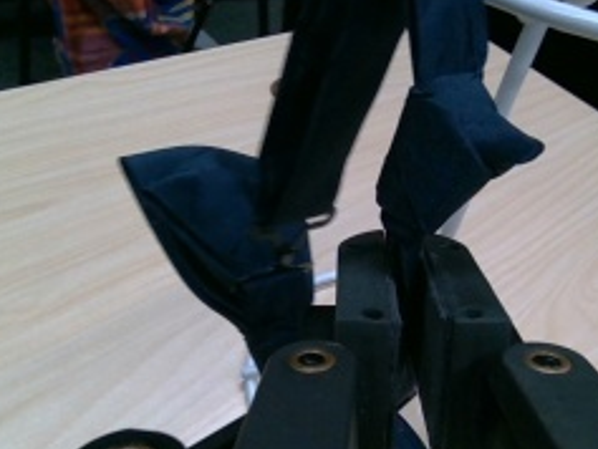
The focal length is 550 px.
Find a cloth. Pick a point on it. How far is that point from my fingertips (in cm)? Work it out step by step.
Where the fingertips would meet: at (407, 316), depth ≈ 11.4 cm
Cloth: at (127, 18), depth ≈ 84.6 cm
Forward = object depth - fingertip depth = 84.6 - 11.4 = 73.2 cm
Right of the fingertips ≈ -37.3 cm
Down from the fingertips ≈ -41.5 cm
Straight-line distance = √(forward² + right² + down²) = √(73.2² + (-37.3)² + (-41.5)²) = 92.0 cm
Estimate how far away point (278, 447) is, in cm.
6.1
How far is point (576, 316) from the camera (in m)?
0.335
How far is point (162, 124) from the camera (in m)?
0.374
